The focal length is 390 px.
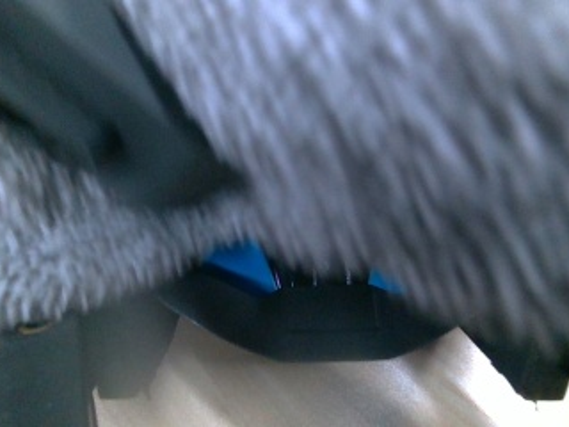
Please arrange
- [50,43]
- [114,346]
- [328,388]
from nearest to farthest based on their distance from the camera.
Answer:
[50,43], [114,346], [328,388]

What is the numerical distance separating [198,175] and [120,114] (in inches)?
0.43

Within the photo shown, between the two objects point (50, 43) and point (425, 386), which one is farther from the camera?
point (425, 386)

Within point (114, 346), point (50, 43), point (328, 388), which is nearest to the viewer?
point (50, 43)

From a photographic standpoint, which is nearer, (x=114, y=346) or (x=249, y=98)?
(x=249, y=98)

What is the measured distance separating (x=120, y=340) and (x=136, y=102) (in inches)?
2.04

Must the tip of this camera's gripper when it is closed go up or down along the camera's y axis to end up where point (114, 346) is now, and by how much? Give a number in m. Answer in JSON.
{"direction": "down", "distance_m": 0.019}

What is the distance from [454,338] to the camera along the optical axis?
100 millimetres

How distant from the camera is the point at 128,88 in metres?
0.039

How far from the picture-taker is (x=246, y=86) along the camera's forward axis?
0.042m

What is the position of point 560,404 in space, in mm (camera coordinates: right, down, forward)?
(65, 45, 92)

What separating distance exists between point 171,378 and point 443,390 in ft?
0.218

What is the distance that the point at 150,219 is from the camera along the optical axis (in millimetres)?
59

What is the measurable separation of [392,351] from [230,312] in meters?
0.033

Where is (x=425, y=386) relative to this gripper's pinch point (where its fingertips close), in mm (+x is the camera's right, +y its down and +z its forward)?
(27, 36, -18)

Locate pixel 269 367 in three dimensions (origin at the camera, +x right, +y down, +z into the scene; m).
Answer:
(-0.004, 0.038, 0.096)

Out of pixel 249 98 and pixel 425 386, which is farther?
pixel 425 386

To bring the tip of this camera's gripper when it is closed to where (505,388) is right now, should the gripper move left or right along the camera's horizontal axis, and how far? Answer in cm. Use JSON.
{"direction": "right", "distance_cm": 4.7}

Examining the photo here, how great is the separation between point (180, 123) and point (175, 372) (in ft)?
0.243

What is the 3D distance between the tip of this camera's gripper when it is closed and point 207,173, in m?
0.069

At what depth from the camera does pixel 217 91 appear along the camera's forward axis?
0.139ft

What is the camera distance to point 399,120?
0.136 feet

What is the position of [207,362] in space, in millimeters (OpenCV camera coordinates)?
(-19, 37, 97)

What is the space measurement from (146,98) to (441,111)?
3.1cm

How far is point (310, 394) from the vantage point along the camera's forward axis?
0.093 meters

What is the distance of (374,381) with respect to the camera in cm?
9.5

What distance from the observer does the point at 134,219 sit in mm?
58
